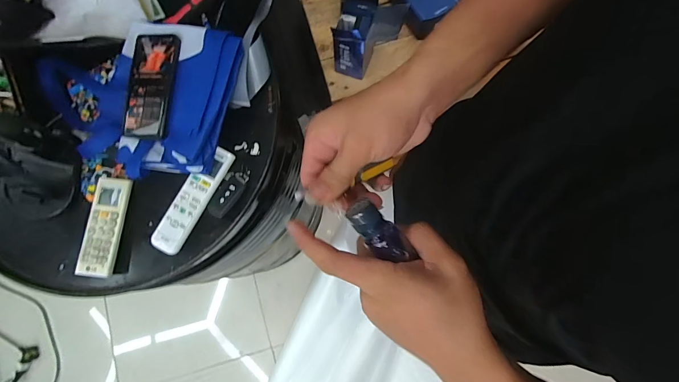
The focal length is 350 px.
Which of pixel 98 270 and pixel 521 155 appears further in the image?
pixel 98 270

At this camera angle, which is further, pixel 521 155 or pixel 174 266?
pixel 174 266

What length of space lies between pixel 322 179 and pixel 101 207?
17.23 inches

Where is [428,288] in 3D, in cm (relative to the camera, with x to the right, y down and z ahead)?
(6.1, 6.8, 24.0)

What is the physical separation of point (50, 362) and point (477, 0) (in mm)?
1857

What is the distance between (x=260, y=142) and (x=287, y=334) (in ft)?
3.28

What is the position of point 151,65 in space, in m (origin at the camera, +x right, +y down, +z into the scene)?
(-0.298, -0.198, 0.548)

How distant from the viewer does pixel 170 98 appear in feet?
1.77

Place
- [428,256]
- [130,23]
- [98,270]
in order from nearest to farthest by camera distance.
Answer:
[428,256]
[98,270]
[130,23]

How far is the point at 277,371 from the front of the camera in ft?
4.24

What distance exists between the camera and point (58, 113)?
574 mm

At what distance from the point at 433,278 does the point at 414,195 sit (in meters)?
0.18

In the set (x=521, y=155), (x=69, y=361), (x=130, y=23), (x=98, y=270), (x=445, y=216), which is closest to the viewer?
(x=521, y=155)

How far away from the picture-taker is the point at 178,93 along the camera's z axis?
536 millimetres

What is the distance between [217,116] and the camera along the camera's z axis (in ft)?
1.72

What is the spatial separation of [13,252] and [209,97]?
402 mm

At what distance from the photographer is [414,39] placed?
29.08 inches

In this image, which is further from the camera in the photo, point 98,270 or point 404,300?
point 98,270

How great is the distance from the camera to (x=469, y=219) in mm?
297

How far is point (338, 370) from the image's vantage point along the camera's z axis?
1.33 metres

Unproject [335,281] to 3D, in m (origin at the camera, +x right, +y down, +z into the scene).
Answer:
(-0.015, 0.370, 1.418)

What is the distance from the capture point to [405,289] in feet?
0.78

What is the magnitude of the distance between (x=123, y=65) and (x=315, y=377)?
3.941 ft
